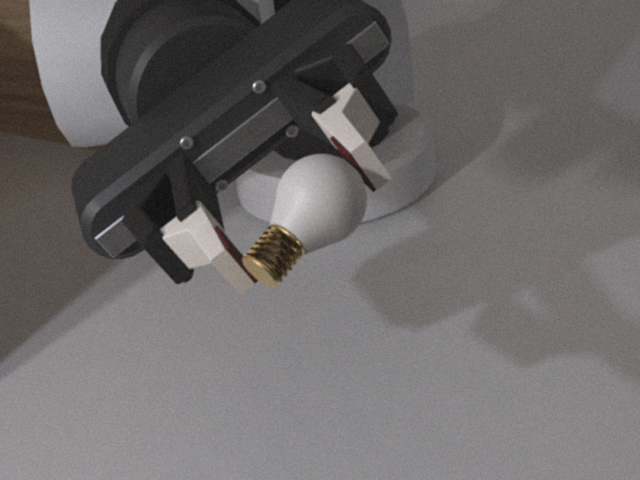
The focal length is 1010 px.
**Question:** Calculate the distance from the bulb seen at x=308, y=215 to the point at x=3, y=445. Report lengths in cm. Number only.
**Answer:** 25.9

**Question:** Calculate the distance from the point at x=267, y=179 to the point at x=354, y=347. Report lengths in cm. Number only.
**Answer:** 14.7

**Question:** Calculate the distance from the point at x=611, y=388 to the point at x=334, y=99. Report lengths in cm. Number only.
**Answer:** 21.0

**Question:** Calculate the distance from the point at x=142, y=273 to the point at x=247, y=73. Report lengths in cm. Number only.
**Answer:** 25.1

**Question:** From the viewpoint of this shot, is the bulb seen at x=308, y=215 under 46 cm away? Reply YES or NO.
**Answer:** YES

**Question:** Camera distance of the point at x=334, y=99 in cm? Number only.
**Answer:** 33.3

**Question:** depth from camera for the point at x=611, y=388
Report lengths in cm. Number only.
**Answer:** 45.5

